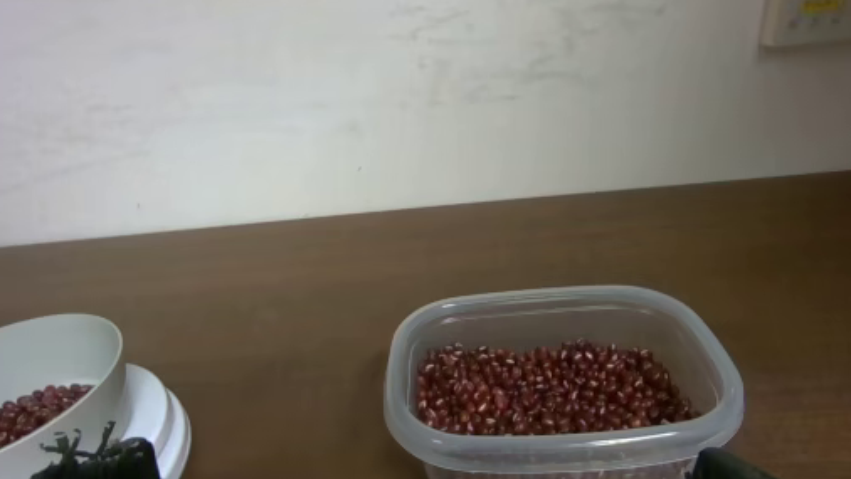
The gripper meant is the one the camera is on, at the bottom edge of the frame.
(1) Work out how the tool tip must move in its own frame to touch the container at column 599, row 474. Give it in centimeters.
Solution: In gripper coordinates, the offset from the fingertips to the container at column 599, row 474 is 7.3 centimetres to the right, 10.6 centimetres down and 10.6 centimetres forward.
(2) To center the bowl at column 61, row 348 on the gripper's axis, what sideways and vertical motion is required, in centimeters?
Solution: Aligning the claw with the bowl at column 61, row 348 in the gripper's frame takes 22.2 centimetres to the left and 10.6 centimetres down.
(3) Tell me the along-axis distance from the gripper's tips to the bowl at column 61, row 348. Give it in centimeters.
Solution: Along where the gripper points, the separation between its tips and the bowl at column 61, row 348 is 20.3 centimetres.
